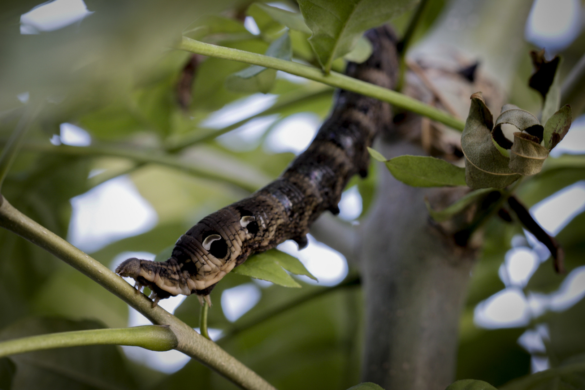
Q1. What's the range from the camera to the shriveled black twig near <538, 233>? Give it in mm.
A1. 130 millimetres

Q2. Camera distance of the thin green twig near <324, 79>? Give it in mm.
A2. 115 millimetres

Q3. How far off is pixel <350, 156> from whoever took this picture? Give it in mm.
A3. 154 millimetres

Q4. Is pixel <369, 73> less than 120 millimetres away from where the picture was taken? Return a boolean.
A4. false

Q5. Tell me the distance between the camera and pixel <234, 248>. Give it in mm.
A5. 119 millimetres

